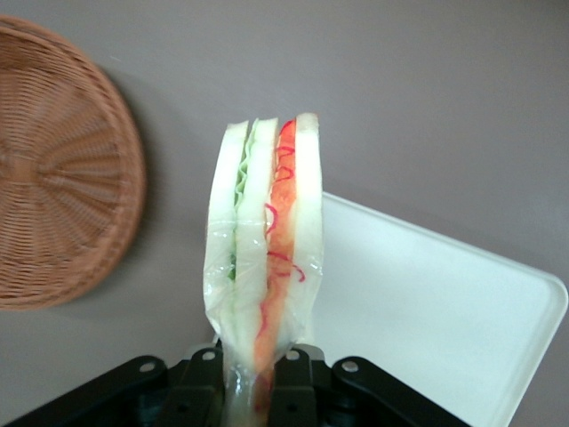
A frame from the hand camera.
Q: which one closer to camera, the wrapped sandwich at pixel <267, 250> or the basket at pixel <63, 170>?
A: the wrapped sandwich
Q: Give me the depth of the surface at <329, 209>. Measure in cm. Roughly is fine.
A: about 40 cm
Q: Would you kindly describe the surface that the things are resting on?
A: They are on a plain, smooth grey surface.
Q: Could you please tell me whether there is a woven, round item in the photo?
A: Yes, there is.
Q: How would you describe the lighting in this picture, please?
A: Rather dim, with soft shadows.
